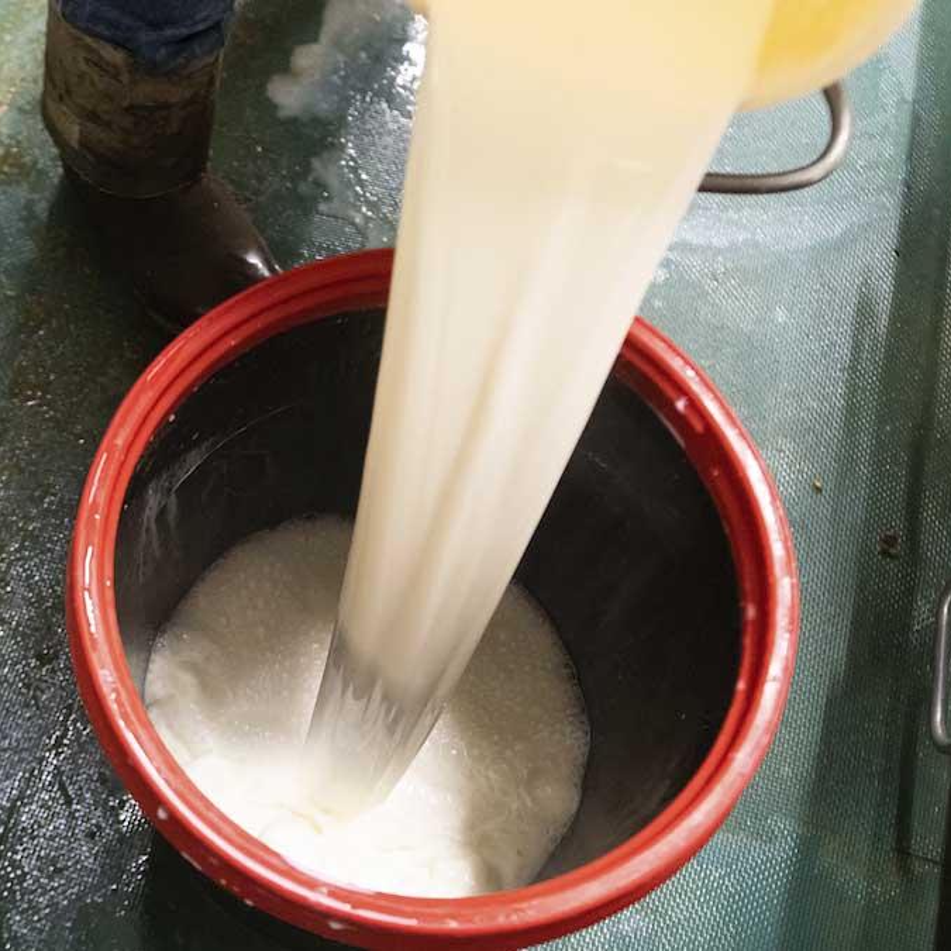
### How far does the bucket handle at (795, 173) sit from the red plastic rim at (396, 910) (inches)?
roughly 18.0in

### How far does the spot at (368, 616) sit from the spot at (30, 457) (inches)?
roughly 11.6in

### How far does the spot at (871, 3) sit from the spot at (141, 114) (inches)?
roughly 20.5in

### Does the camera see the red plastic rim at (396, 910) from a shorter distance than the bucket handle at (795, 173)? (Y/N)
Y

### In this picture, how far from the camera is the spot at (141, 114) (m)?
1.139m or so.

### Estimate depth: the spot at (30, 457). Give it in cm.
The spot at (30, 457) sits about 116.5cm away.

